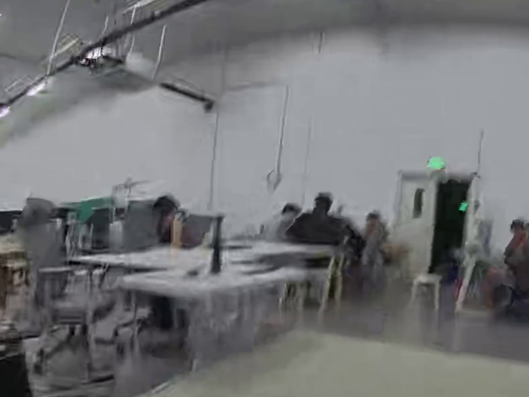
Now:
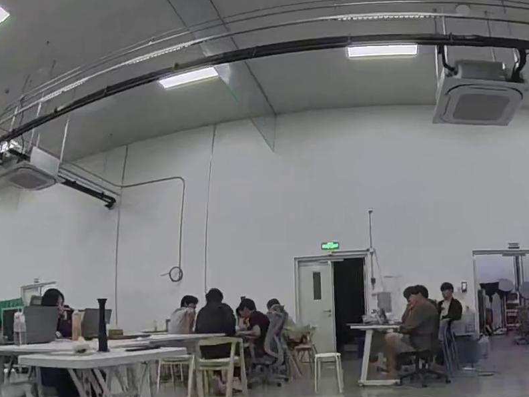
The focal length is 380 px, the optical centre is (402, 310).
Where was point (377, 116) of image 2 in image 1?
[497, 36]
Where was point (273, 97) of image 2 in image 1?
[387, 4]
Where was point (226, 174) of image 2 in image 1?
[332, 81]
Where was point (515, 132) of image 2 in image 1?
out of view
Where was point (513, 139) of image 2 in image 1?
out of view
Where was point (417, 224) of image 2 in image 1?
out of view
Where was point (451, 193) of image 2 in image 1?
out of view
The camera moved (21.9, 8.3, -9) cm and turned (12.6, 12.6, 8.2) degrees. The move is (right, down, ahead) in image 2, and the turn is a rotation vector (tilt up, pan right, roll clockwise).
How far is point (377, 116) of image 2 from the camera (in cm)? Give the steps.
In image 1: (497, 36)
Lens distortion: too large to triangulate
Depth ≈ 729.6 cm
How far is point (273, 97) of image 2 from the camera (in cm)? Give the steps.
In image 1: (387, 4)
Lens distortion: too large to triangulate
Depth ≈ 656.6 cm
